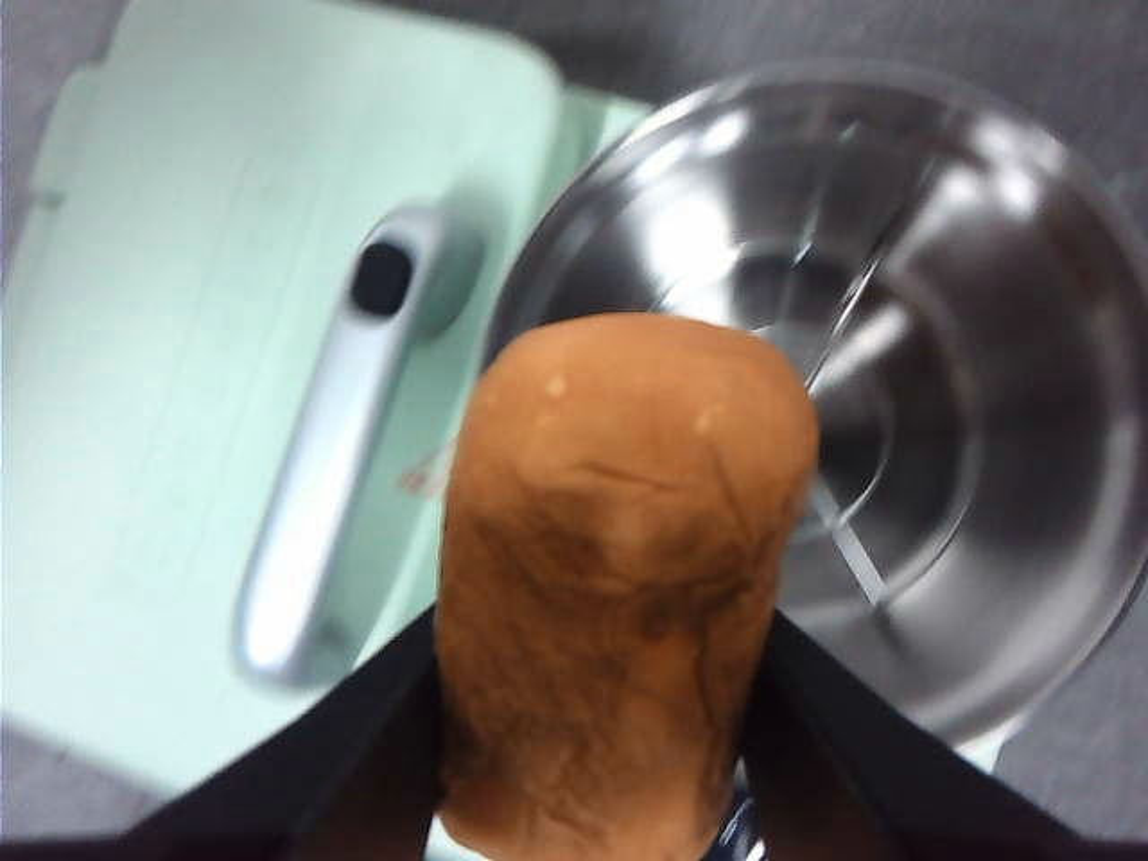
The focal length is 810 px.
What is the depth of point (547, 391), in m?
0.089
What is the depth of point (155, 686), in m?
0.260
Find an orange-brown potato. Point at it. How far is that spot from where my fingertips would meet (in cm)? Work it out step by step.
Where the fingertips would meet: at (595, 622), depth ≈ 12.3 cm
Orange-brown potato: at (635, 458), depth ≈ 8.7 cm
Forward = object depth - fingertip depth = 8.7 - 12.3 = -3.6 cm
Right of the fingertips ≈ 0.4 cm
Down from the fingertips ≈ -2.6 cm
Total distance = √(forward² + right² + down²) = √((-3.6)² + 0.4² + (-2.6)²) = 4.5 cm
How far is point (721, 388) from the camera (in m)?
0.089
